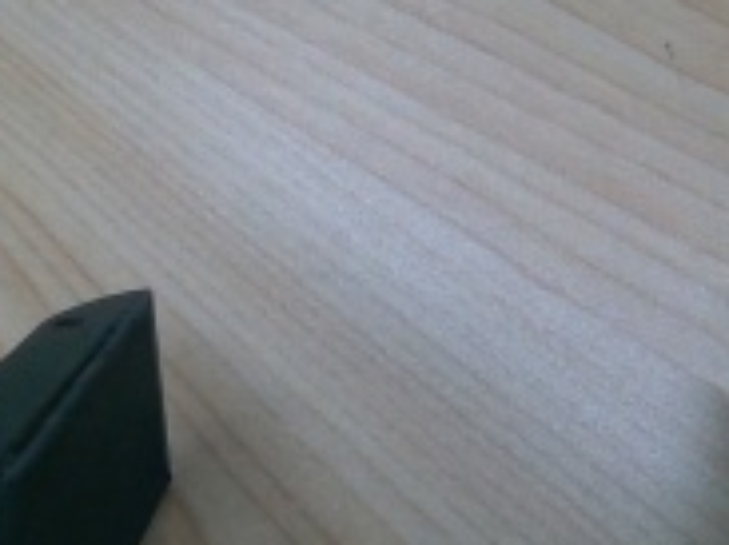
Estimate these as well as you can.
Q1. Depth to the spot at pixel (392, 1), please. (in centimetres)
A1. approximately 14.1 cm

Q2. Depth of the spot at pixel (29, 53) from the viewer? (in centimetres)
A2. approximately 13.9 cm

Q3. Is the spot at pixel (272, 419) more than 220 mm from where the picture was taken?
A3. nope

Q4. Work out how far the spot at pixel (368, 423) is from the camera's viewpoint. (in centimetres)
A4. approximately 10.6 cm

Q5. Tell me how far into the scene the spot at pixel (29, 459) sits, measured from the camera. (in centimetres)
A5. approximately 6.4 cm

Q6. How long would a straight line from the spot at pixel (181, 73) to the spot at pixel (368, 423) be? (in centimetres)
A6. approximately 6.4 cm

